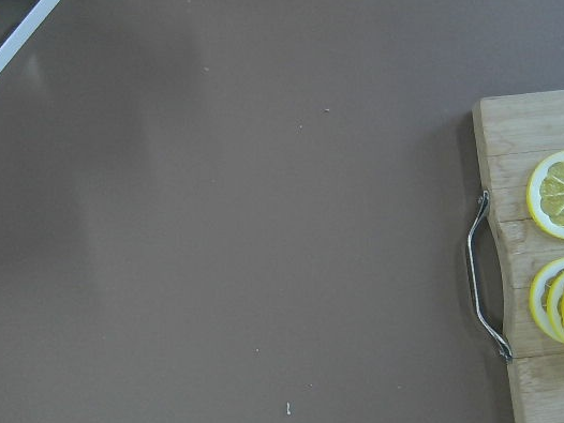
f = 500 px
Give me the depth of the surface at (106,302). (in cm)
34.3 cm
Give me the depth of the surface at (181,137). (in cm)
35.4 cm
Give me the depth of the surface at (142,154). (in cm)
35.4 cm
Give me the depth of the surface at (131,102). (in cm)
35.8 cm
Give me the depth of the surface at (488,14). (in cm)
35.8 cm
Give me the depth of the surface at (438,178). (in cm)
34.6 cm
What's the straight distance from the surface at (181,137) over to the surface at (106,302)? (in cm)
12.5 cm
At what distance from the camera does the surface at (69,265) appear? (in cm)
34.6 cm
